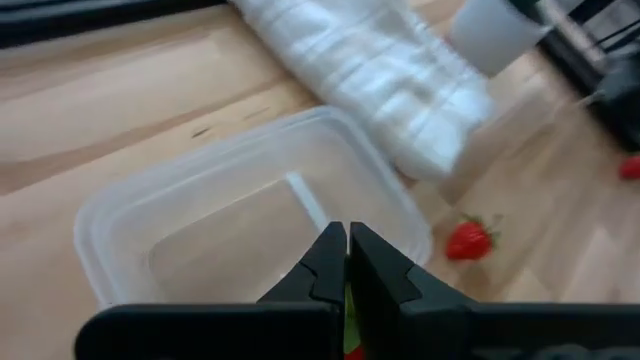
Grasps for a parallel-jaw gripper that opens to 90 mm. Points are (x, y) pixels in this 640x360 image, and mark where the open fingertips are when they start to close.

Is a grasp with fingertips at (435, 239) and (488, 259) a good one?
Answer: Yes

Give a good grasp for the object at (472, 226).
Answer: [[434, 233], [489, 256]]

